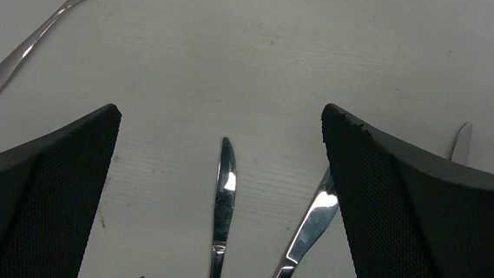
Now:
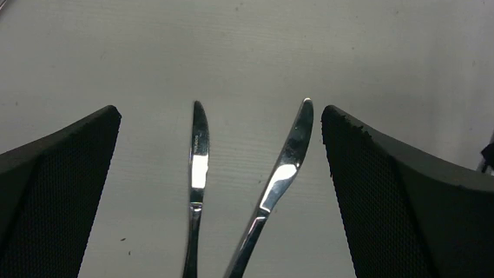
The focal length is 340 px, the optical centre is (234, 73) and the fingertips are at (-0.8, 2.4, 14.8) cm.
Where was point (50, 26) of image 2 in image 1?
[86, 54]
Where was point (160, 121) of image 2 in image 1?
[187, 156]
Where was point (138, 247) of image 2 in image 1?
out of view
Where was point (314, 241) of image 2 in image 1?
out of view
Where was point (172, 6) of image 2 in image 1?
[205, 38]
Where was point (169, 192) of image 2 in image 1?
[194, 232]
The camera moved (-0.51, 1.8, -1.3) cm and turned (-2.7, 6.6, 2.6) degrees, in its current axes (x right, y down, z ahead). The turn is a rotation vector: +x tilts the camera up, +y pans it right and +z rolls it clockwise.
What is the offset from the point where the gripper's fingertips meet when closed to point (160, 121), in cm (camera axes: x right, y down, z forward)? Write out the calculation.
In image 1: (187, 156)
Lens distortion: small
Without the rotation = (187, 156) rotated by (2.7, -6.6, -2.6) degrees = (151, 144)
Disparity in y = 144 - 121 = 23 px
Pixels from centre = 144 - 73 = 71 px
Depth = (focal length * move down - pixels from centre * move ahead) / disparity = (340 * 1.8 - 71 * (-1.3)) / 23 = (612 - (-92.3)) / 23 = 704.3 / 23 = 30.6 cm
Right of the camera = (x - centre x) * depth / focal length = (160 - 234) * 30.6 / 340 = -6.7 cm
Down from the camera = (y - centre y) * depth / focal length = (121 - 73) * 30.6 / 340 = 4.3 cm
From the fingertips = (right, down, depth) - fingertips = (-6.7, 4.3, 30.6) - (-0.8, 2.4, 14.8) = (-5.9, 1.9, 15.8) cm
Is that point where the fingertips would close? no
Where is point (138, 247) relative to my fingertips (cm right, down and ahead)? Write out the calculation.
In image 1: out of view, so can't triangulate
Estimated depth ≈ 29.3 cm
Right of the camera ≈ -8.4 cm
Down from the camera ≈ 15.1 cm
From the fingertips = (right, down, depth) - fingertips = (-8.4, 15.1, 29.3) - (-0.8, 2.4, 14.8) = (-7.6, 12.7, 14.5) cm
Is that point where the fingertips would close? no
